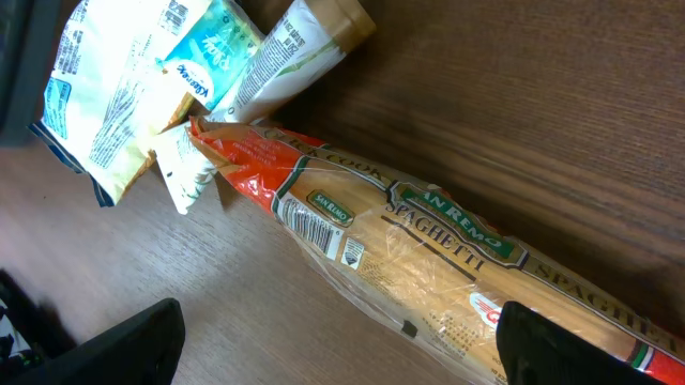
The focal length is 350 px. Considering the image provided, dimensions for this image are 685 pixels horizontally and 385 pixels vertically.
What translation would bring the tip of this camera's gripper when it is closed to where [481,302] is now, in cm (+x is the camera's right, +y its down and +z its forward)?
(6.2, 1.4, 5.7)

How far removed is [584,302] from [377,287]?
0.09 metres

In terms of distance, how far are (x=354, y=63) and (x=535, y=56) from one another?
117 millimetres

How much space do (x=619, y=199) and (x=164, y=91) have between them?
0.34 meters

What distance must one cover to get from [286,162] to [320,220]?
0.04 m

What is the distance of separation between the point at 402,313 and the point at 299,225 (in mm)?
75

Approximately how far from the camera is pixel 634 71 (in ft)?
0.59

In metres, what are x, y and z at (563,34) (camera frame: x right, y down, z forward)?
(0.127, -0.089, 0.195)

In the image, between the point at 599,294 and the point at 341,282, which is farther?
the point at 341,282

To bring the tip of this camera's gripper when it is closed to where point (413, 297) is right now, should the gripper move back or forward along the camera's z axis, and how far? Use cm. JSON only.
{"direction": "forward", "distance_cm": 7.6}

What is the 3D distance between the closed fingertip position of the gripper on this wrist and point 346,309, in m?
0.15

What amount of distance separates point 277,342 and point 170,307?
0.634 ft

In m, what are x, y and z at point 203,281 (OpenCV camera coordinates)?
(-0.118, 0.079, 0.301)

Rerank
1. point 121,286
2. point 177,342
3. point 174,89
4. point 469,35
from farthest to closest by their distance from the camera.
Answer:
point 121,286
point 174,89
point 469,35
point 177,342

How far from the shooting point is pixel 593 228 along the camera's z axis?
18.2 centimetres

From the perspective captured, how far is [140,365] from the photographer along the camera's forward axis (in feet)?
0.25

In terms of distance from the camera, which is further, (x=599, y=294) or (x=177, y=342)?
(x=599, y=294)

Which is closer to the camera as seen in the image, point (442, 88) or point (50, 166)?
point (442, 88)

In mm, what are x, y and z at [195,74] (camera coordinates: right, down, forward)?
(-115, -93, 275)

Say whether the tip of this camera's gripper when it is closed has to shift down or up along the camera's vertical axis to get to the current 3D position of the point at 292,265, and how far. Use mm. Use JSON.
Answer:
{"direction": "down", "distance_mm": 21}

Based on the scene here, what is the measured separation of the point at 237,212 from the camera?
291 millimetres

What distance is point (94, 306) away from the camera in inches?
14.49

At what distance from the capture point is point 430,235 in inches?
6.54

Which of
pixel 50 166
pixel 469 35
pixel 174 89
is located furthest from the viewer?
pixel 50 166

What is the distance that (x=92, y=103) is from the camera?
0.30m

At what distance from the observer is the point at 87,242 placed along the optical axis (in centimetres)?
38.3

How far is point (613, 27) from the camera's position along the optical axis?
185mm
